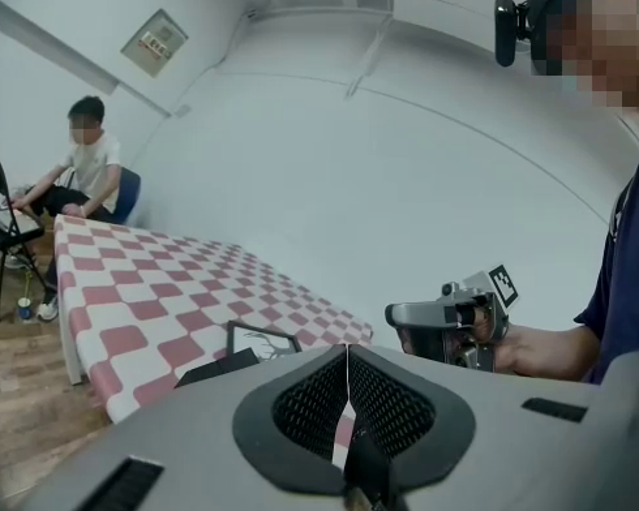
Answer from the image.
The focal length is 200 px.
1. What depth would a depth sensor at the camera report for the telephone @ (219, 365) (cm)? Digits only.
24.6
2. Depth to point (479, 318), please. Measure in cm. Digits only.
18.6
3. Does point (394, 296) fall at a range of less than 60 cm from the camera?
no
4. When you look at this picture and think about how far things are from the camera, which would you say is nearer, point (445, 312) or point (434, 277)?
point (445, 312)
5. So how far away from us is point (348, 187) in this picture (cm)? Digits only.
108.8
